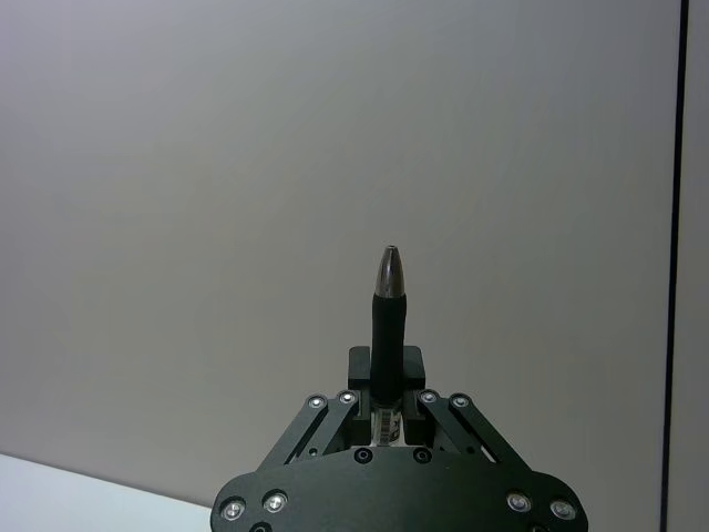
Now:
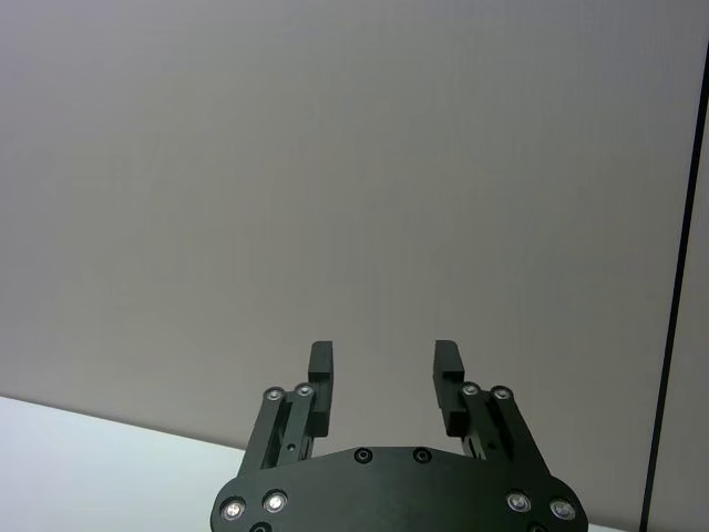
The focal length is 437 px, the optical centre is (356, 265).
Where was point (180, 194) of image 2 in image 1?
[221, 286]
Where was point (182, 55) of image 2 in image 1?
[228, 172]
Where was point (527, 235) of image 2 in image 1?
[531, 332]
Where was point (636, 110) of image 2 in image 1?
[618, 229]
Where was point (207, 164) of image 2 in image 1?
[247, 262]
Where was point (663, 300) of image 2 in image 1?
[657, 393]
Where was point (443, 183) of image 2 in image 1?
[455, 285]
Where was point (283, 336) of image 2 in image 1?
hidden
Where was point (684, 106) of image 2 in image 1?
[658, 228]
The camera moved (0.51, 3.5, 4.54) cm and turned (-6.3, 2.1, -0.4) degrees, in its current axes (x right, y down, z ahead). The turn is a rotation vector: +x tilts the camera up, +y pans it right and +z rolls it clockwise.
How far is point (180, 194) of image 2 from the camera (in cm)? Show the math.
Same point in image 1: (221, 286)
Lens distortion: small
Without the rotation = (221, 286) rotated by (6.3, -2.1, 0.4) degrees = (203, 237)
Disparity in y = 237 - 194 = 43 px
Pixels from centre = 237 - 265 = -28 px
Depth = (focal length * move down - pixels from centre * move ahead) / disparity = (437 * 3.5 - (-28) * 4.54) / 43 = (1529.5 - (-127.12)) / 43 = 1656.62 / 43 = 38.5 cm
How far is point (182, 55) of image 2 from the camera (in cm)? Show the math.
Same point in image 1: (228, 172)
Lens distortion: small
Without the rotation = (228, 172) rotated by (6.3, -2.1, 0.4) degrees = (207, 118)
Disparity in y = 118 - 55 = 63 px
Pixels from centre = 118 - 265 = -147 px
Depth = (focal length * move down - pixels from centre * move ahead) / disparity = (437 * 3.5 - (-147) * 4.54) / 63 = (1529.5 - (-667.38)) / 63 = 2196.88 / 63 = 34.9 cm
